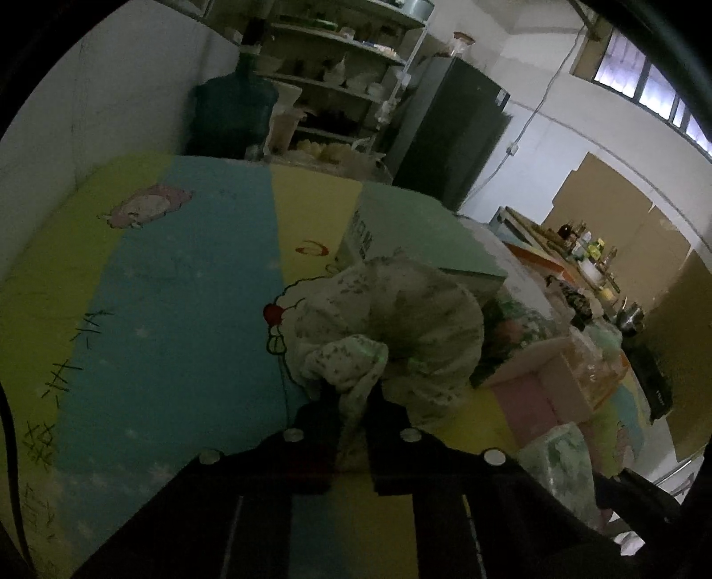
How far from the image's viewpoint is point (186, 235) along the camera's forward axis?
165mm

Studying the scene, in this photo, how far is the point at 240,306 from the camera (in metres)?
0.143

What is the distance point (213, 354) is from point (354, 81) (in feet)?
6.366

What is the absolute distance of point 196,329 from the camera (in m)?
0.123

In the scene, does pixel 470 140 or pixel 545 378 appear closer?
pixel 545 378

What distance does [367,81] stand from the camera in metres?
1.355

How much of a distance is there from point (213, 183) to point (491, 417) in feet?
1.008

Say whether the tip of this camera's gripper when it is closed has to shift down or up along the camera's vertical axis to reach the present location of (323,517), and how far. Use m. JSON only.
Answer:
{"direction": "down", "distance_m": 0.050}

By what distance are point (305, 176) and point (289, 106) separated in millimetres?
976

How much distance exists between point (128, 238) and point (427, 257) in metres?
0.200

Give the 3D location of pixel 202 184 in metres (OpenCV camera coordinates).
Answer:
(-0.148, -0.124, 0.217)

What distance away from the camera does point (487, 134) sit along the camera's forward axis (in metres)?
1.549

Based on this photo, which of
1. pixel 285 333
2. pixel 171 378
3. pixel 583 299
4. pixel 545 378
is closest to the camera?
pixel 171 378

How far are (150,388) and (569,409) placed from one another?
0.921 ft

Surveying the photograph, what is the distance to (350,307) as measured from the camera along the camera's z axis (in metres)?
0.117

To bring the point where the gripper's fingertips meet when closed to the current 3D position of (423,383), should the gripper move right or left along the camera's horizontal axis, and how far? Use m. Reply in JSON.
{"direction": "right", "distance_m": 0.032}

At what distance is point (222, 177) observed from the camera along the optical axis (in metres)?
0.239

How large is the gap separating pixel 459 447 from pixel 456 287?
8.9cm

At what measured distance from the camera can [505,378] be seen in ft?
0.548

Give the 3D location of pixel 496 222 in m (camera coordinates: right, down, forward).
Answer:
(0.799, -0.487, 1.317)

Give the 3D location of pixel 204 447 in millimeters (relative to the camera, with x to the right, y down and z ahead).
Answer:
(-61, 56, 89)

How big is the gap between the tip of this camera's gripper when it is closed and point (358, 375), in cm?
3.2

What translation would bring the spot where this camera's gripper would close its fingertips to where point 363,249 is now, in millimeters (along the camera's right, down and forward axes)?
(6, -69, 21)

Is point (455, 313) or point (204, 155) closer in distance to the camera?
point (455, 313)

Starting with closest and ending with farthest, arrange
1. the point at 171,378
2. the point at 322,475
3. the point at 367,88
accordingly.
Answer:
the point at 322,475
the point at 171,378
the point at 367,88

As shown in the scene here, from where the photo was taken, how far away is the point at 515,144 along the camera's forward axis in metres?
1.500

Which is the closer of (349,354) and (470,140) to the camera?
(349,354)
